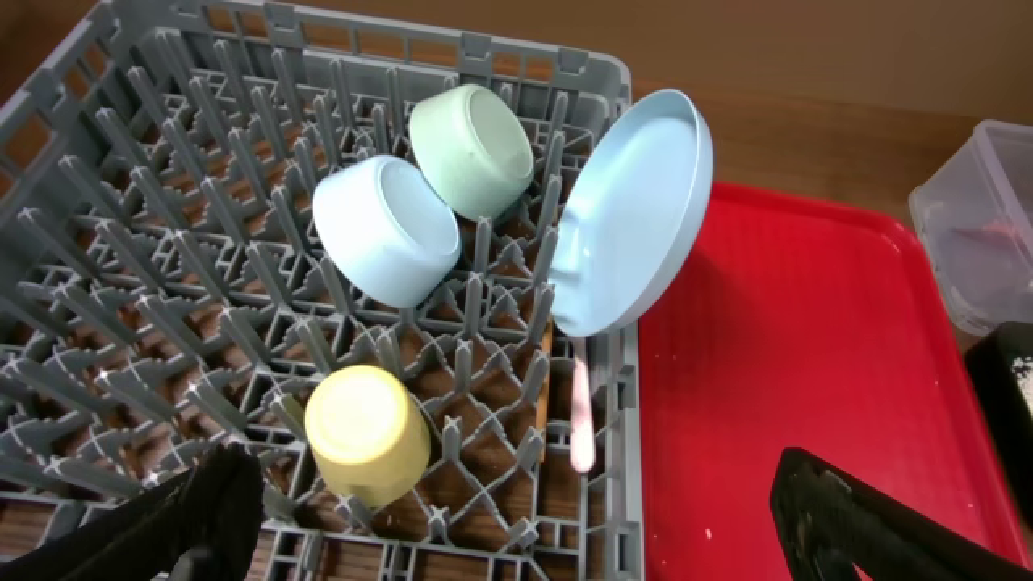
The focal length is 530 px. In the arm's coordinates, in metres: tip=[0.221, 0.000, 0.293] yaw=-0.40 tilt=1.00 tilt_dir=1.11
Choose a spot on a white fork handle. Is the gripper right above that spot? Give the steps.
White fork handle: at (581, 415)
Going straight down, the gripper lands at: (470, 568)
Gap right in the picture ≈ 0.077 m
Gap up in the picture ≈ 0.103 m
Picture right, in the arm's axes = (cos(yaw), sin(yaw)) = (cos(-0.40), sin(-0.40)) = (0.921, -0.389)
Picture up, in the arm's axes = (-sin(yaw), cos(yaw)) = (0.389, 0.921)
Move = gap right · picture right + gap up · picture up = 0.077 · (0.921, -0.389) + 0.103 · (0.389, 0.921) = (0.111, 0.065) m
New position = tip + move = (0.221, 0.000) + (0.111, 0.065) = (0.332, 0.065) m
Length of the move = √(0.111² + 0.065²) = 0.129 m
Lined up (within 0.02 m)? 0.129 ≥ 0.02, so no
